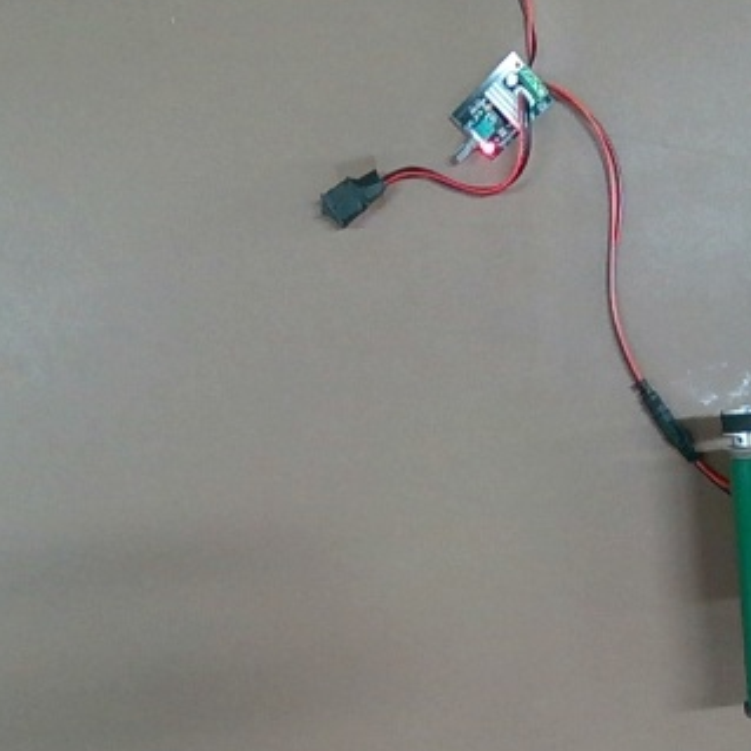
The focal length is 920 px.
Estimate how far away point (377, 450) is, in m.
0.565
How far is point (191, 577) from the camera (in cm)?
57.8
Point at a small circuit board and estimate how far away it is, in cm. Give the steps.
Position in the image: (486, 116)
Edges: (455, 154), (535, 74)
Apparent size = √((535 - 455)² + (154 - 74)²) = 113 px
True size ≈ 6.3 cm
Depth = focal length × true size / apparent size = 920 × 6.3 / 113 = 51.3 cm
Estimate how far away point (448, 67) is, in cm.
52.6
